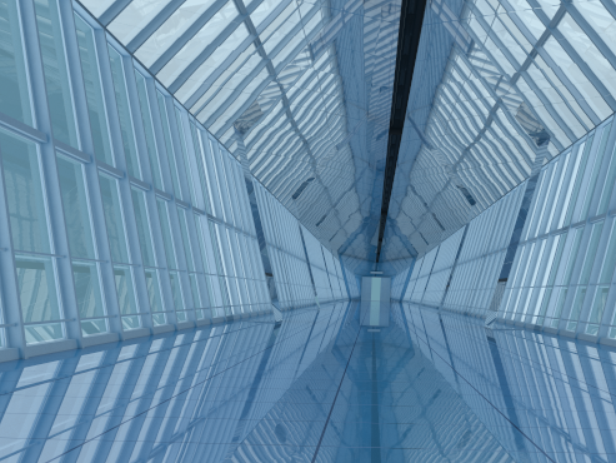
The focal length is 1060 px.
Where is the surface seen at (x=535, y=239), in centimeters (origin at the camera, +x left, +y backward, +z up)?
(-517, -2479, -21)

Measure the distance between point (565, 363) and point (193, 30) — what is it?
6941 mm

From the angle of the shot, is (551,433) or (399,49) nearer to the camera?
(551,433)

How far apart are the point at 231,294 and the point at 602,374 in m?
15.3

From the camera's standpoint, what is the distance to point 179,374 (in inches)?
363

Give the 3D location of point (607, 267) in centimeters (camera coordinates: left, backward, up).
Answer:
(-884, -3213, -109)

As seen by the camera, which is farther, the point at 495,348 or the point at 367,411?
the point at 495,348

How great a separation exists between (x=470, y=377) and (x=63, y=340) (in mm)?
4591

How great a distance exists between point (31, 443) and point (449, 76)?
11.1 m

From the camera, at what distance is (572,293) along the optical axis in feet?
72.9

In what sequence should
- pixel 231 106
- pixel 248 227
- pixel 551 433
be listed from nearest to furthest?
pixel 551 433 < pixel 231 106 < pixel 248 227

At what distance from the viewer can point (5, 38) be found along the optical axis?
31224mm

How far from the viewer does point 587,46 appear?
14.6m

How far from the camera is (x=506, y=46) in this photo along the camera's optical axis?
1381 centimetres

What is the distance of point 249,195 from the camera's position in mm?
25544

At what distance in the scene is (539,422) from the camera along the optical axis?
638 cm

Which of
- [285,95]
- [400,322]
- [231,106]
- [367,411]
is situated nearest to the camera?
[367,411]

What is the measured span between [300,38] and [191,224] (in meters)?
9.28

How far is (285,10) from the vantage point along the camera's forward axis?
41.7 ft

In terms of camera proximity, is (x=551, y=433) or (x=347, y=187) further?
(x=347, y=187)

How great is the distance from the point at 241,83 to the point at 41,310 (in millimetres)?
9212

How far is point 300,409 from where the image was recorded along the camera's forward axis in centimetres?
677

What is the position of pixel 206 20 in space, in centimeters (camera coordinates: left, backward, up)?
(141, -1442, 279)
